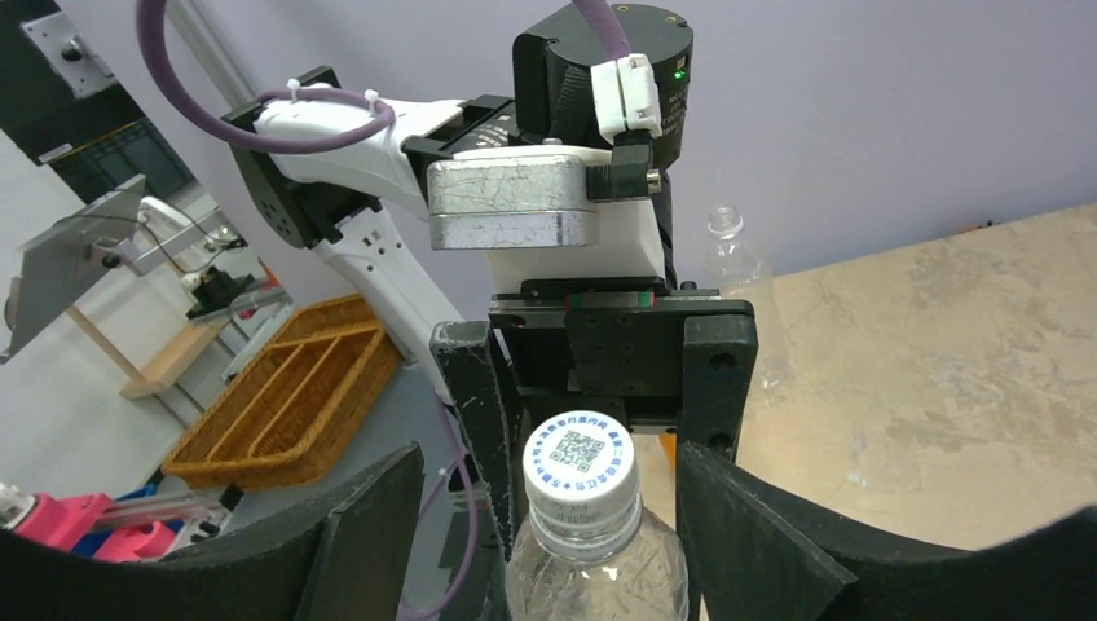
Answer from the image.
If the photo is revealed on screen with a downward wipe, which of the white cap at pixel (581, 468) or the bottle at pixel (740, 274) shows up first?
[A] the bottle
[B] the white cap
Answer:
[A]
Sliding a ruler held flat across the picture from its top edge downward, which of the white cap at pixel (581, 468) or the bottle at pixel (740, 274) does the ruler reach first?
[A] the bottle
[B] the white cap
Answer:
[A]
